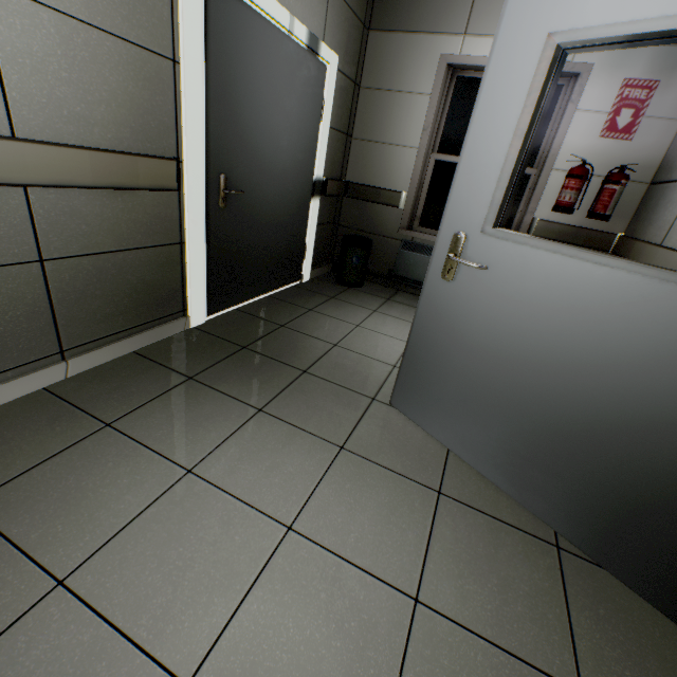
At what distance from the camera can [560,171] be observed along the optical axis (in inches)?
131

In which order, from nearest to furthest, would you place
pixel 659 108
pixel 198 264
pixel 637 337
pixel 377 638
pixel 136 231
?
pixel 377 638 < pixel 637 337 < pixel 136 231 < pixel 198 264 < pixel 659 108

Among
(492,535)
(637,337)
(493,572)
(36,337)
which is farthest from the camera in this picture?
(36,337)

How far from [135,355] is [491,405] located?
2.07 metres

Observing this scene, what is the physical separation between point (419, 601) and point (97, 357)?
202 cm

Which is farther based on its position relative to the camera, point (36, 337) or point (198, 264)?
point (198, 264)

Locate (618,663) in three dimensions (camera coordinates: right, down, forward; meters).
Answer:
(0.89, 1.04, 1.08)

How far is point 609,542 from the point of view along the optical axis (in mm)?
1296

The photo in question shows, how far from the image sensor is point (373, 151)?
396 cm

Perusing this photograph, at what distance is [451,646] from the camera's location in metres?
1.04

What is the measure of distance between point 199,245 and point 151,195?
18.3 inches

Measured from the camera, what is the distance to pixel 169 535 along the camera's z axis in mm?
1197

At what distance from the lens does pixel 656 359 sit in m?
1.11

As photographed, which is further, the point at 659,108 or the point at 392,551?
the point at 659,108

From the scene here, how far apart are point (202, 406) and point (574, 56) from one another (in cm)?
422

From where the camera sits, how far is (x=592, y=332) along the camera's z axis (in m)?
1.22

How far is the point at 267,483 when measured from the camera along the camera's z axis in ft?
4.77

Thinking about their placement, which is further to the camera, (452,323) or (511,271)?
(452,323)

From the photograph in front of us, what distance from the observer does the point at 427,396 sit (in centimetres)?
184

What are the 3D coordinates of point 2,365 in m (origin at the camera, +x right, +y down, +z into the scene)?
(-1.56, 0.13, 1.57)

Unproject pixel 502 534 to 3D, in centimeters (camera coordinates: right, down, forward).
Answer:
(69, 83, 142)

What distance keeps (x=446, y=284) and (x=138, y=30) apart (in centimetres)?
193

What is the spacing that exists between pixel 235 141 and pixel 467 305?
1.99m
